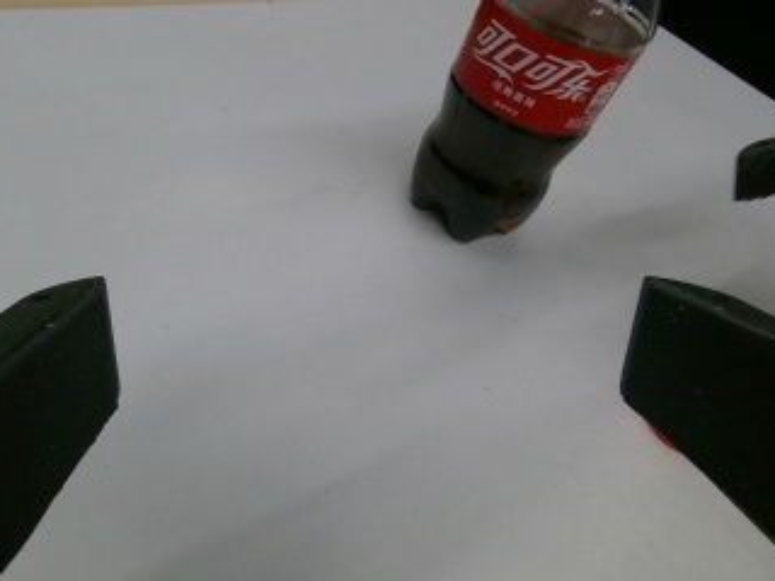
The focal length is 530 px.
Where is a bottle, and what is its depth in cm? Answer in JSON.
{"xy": [550, 54], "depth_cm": 17.9}
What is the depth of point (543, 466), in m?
0.186
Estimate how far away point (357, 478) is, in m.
0.169
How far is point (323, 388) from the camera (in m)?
0.186
